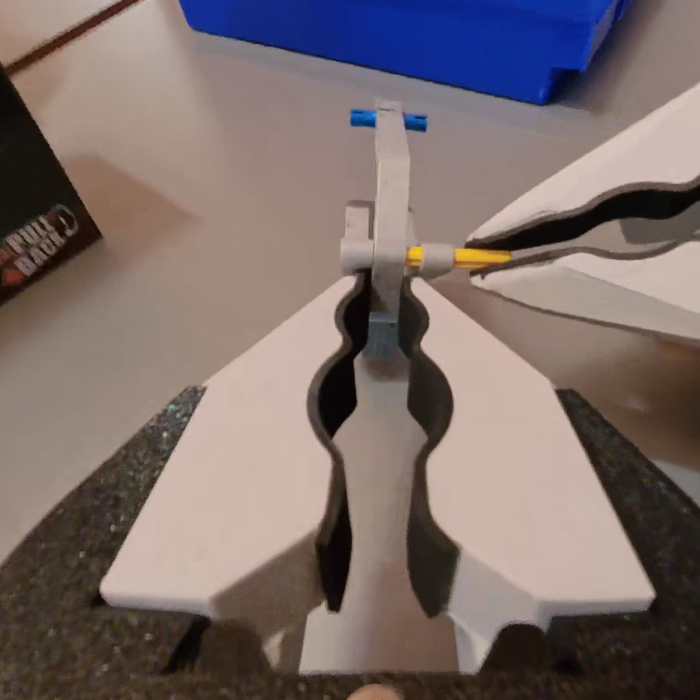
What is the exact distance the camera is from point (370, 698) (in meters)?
0.053

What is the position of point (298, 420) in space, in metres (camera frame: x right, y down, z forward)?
(-0.008, 0.011, 0.090)

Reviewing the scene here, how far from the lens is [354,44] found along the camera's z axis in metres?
0.343

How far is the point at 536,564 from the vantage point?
6.7 cm

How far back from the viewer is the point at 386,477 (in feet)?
0.623

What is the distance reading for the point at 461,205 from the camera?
0.878 feet

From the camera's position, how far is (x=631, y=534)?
70 millimetres

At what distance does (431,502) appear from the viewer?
0.075 m

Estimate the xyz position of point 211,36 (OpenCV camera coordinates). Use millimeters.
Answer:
(-96, -223, 398)

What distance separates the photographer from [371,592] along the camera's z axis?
16.9 centimetres

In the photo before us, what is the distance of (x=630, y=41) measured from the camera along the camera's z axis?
1.133ft
